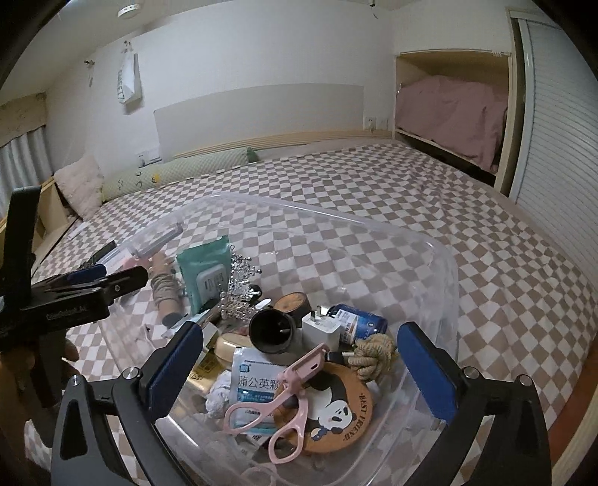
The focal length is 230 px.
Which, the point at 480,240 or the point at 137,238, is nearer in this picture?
the point at 137,238

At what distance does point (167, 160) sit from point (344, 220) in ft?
4.055

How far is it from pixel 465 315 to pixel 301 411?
1.124 feet

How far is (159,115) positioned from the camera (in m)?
0.886

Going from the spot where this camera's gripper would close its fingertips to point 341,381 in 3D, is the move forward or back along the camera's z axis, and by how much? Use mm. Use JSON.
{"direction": "forward", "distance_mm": 73}

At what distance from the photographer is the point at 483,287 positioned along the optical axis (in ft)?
1.230

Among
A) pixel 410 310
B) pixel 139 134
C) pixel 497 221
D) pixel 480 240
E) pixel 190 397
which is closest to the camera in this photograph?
pixel 190 397

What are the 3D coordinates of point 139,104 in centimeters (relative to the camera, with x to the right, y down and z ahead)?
(-86.7, -82.1, 80.0)

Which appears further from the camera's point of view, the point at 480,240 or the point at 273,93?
the point at 273,93

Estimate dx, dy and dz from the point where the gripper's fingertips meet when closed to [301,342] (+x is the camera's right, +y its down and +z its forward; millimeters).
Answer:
(0, 65, 133)

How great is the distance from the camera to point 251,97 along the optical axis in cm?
97.1

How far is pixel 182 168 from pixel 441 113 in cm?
132.8

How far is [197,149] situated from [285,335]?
1.206 m

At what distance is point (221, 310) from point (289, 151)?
1058 millimetres

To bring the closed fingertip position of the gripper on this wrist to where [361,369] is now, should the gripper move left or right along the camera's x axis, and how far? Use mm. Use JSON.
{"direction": "right", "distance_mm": 53}

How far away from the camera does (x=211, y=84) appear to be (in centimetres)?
86.9

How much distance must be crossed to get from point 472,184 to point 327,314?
0.868m

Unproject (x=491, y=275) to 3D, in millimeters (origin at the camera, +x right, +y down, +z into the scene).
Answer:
(433, 41, 393)

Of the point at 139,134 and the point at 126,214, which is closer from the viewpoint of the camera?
the point at 126,214

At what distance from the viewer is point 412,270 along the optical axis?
1.456 ft

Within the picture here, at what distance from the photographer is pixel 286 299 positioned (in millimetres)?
359

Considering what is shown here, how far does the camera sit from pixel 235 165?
1053 millimetres

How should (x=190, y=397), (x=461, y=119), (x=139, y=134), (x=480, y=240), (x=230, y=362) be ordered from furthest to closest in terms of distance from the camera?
(x=139, y=134) → (x=461, y=119) → (x=480, y=240) → (x=190, y=397) → (x=230, y=362)

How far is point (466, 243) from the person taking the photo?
1.612ft

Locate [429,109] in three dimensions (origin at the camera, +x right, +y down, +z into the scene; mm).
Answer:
(664, -764, 875)

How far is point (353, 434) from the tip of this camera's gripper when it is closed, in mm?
138

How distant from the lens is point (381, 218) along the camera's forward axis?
24.17 inches
